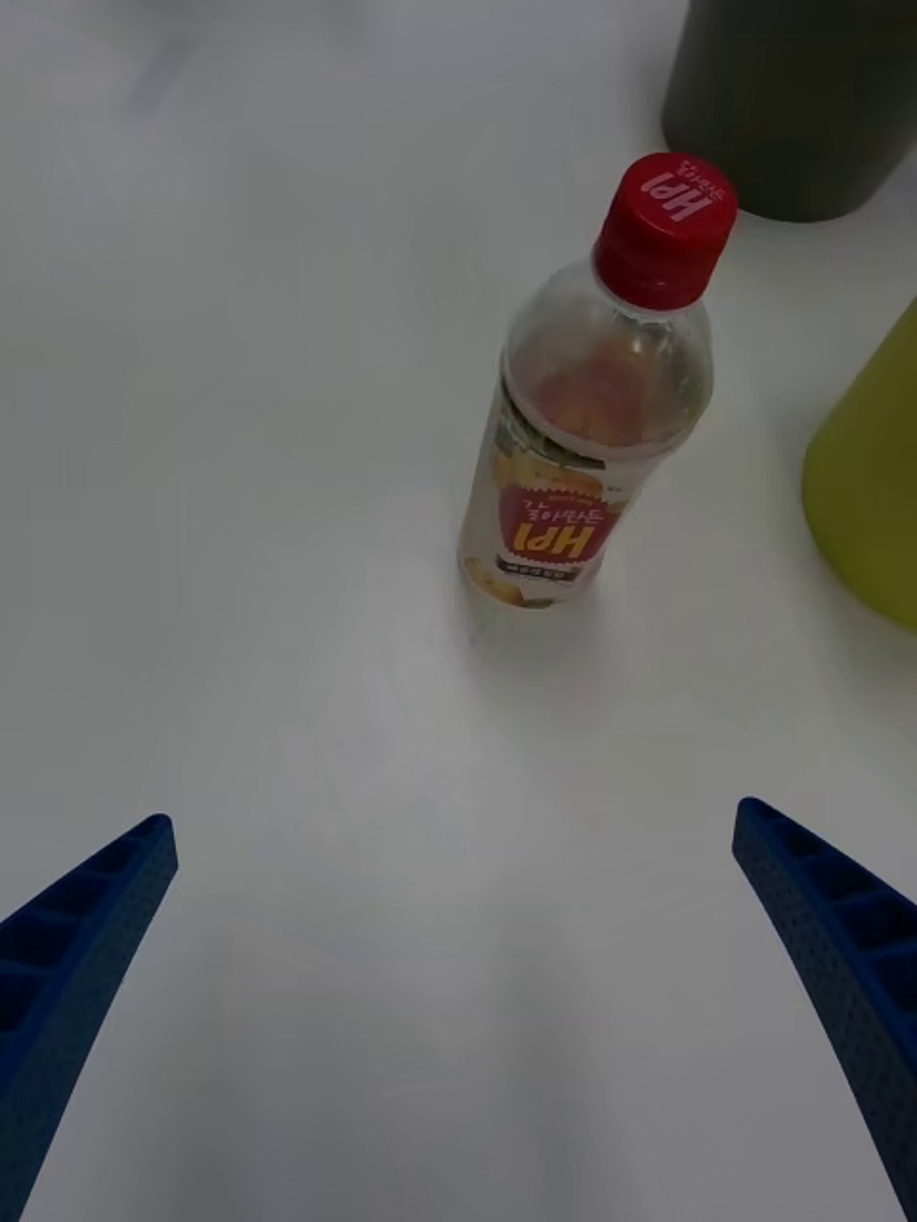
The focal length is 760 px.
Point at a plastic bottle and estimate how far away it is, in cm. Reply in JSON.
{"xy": [585, 411], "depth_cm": 21.8}
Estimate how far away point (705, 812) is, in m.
0.332
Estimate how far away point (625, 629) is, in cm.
36.0
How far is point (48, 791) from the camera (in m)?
0.292
